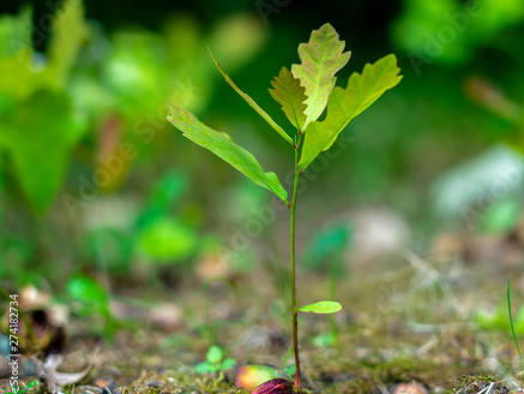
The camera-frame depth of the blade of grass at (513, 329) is 36.8 cm.
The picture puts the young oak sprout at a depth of 32.7 cm.
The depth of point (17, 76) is 49.4 cm.
